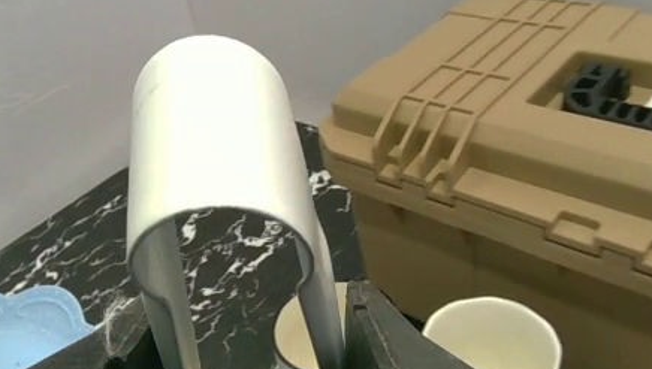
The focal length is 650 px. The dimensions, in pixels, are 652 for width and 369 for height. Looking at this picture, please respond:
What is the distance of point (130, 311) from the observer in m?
0.117

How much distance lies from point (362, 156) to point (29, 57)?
0.500 meters

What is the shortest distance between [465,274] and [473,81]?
13.7 centimetres

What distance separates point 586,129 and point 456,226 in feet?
0.313

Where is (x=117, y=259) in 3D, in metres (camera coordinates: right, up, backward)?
(-0.223, -0.080, -0.679)

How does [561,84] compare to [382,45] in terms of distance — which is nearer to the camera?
[561,84]

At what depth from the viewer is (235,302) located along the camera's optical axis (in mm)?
605

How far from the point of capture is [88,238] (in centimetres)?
71.6

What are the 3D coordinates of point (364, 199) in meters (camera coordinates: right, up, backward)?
(0.028, -0.012, -0.493)

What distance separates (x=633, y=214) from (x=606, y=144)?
0.040m

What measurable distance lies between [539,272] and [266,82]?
0.350 m

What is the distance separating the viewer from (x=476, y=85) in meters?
0.428

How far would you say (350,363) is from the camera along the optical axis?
12.5cm

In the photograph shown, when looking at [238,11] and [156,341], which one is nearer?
[156,341]

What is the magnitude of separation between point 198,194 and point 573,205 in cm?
32.0

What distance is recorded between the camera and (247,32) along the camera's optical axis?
872 mm

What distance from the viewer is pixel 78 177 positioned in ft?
2.756

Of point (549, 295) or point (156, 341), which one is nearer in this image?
point (156, 341)

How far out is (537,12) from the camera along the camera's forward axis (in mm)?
509

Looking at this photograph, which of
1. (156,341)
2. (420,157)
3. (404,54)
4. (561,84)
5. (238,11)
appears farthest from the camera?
(238,11)

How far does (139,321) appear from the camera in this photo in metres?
0.113

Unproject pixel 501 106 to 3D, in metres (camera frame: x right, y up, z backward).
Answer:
(0.107, 0.047, -0.405)

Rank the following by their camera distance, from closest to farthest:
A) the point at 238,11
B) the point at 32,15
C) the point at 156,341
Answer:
1. the point at 156,341
2. the point at 32,15
3. the point at 238,11
